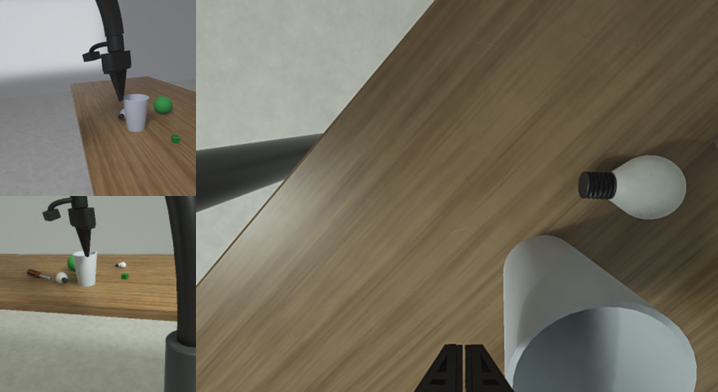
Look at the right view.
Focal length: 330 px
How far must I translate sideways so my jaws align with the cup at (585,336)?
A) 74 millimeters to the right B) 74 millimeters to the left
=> A
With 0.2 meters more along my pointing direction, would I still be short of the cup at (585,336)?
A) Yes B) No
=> B
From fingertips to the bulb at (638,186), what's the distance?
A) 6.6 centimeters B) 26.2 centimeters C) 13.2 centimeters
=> C
